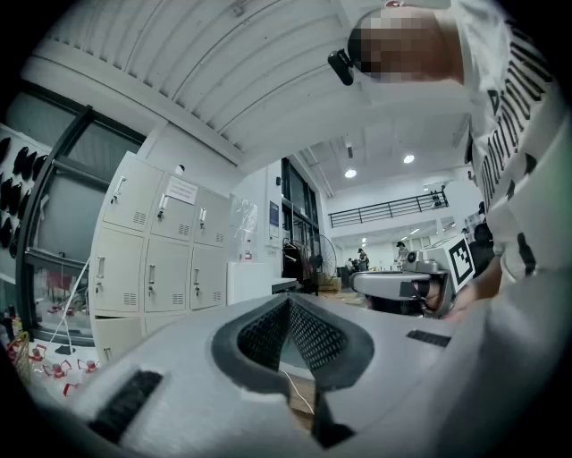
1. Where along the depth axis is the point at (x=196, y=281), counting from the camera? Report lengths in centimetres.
77.7 centimetres
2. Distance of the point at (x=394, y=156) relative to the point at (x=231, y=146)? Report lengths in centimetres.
583.5 centimetres
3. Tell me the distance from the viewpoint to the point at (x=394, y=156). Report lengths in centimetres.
409.2 centimetres
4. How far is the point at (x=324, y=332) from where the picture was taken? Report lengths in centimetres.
6.1 centimetres
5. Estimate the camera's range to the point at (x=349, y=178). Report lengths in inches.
220.6 inches
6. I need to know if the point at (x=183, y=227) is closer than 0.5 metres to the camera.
no
